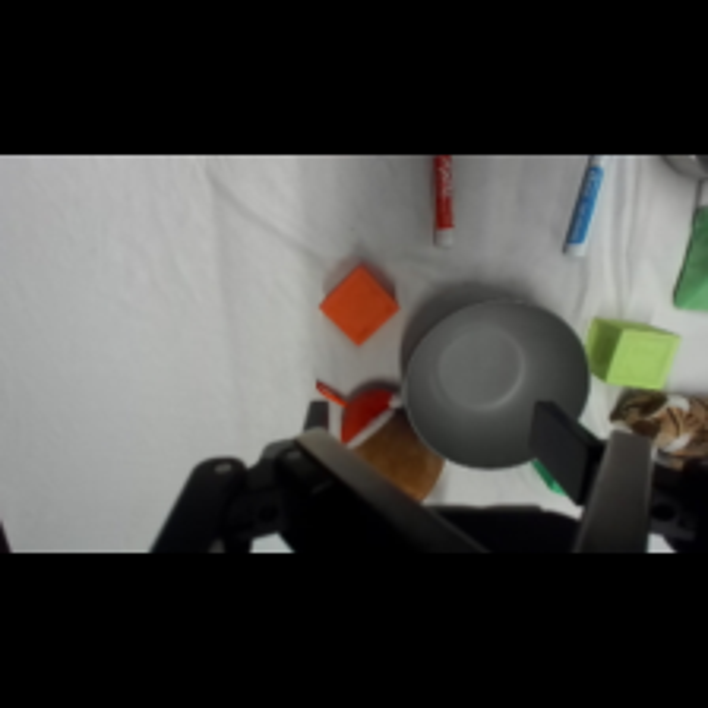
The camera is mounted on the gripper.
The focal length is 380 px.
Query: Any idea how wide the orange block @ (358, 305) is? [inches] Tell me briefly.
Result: To fit around the orange block @ (358, 305), the fingers should spread 2.3 inches.
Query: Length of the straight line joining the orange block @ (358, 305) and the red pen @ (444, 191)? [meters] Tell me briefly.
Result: The orange block @ (358, 305) and the red pen @ (444, 191) are 0.136 meters apart.
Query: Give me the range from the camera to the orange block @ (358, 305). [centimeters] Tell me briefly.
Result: The estimated depth of the orange block @ (358, 305) from the camera is 36.8 centimeters.
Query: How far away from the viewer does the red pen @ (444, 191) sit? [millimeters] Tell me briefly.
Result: Seen from the camera, the red pen @ (444, 191) lies at a depth of 365 millimeters.
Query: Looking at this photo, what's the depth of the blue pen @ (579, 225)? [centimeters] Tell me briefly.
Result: Seen from the camera, the blue pen @ (579, 225) lies at a depth of 37.4 centimeters.
